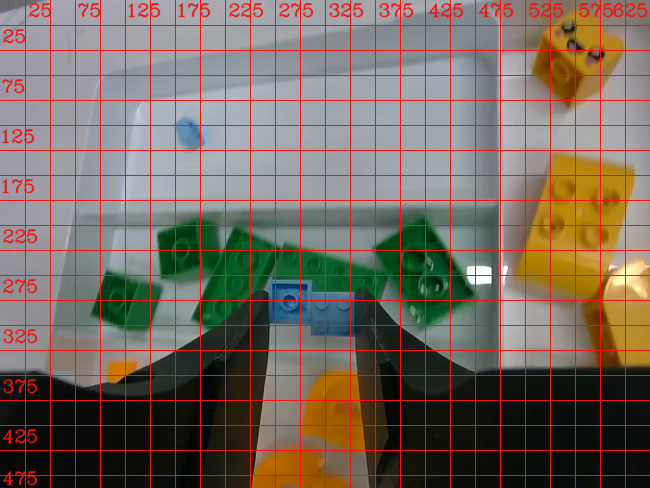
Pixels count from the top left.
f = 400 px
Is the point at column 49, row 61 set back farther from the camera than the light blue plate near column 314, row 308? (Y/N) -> Y.
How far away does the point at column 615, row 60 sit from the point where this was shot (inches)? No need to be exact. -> Roughly 7 in from the viewpoint.
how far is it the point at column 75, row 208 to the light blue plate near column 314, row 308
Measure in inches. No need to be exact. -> 8 in
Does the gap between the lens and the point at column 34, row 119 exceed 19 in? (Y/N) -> N.
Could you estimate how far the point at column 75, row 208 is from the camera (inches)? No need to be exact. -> The depth is 10 in.
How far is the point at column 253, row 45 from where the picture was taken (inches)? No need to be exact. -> The camera is 10 in from the point at column 253, row 45.
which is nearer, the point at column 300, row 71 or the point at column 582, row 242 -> That would be the point at column 582, row 242.
